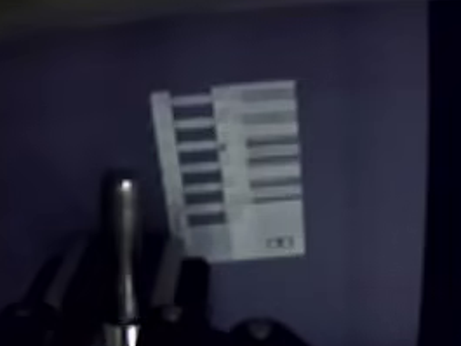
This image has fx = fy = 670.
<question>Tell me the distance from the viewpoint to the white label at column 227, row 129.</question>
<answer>16.6 centimeters.</answer>
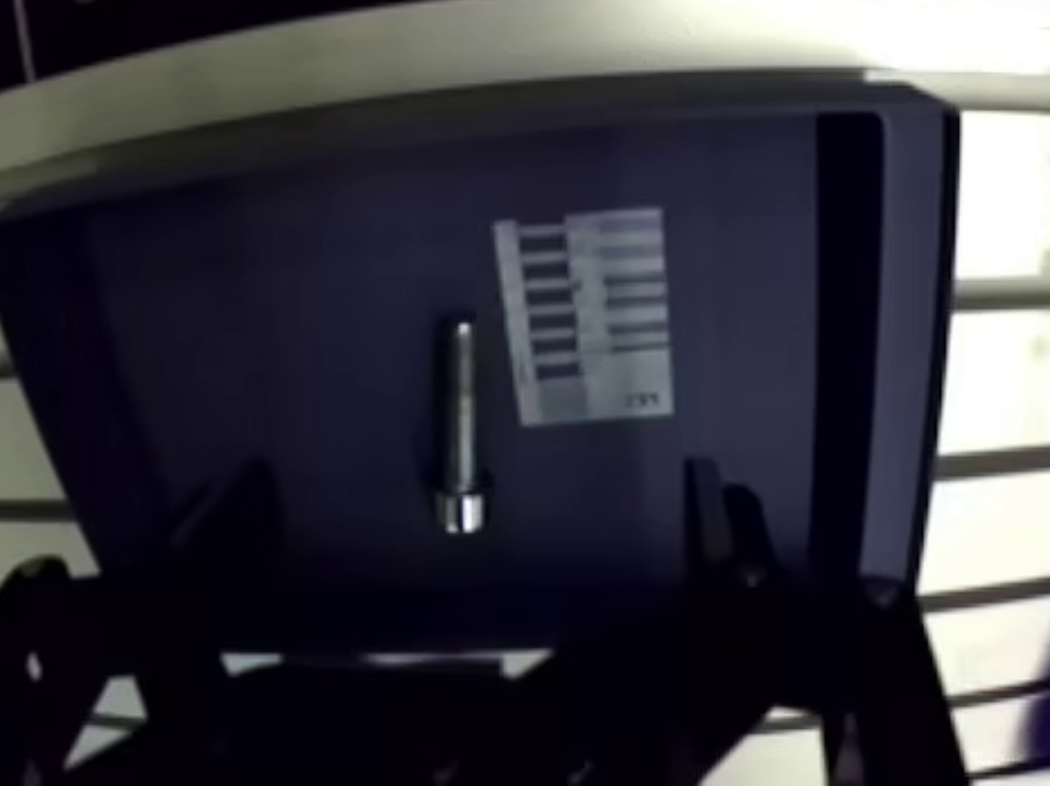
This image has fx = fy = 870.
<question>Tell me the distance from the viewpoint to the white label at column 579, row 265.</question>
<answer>18.5 centimeters.</answer>
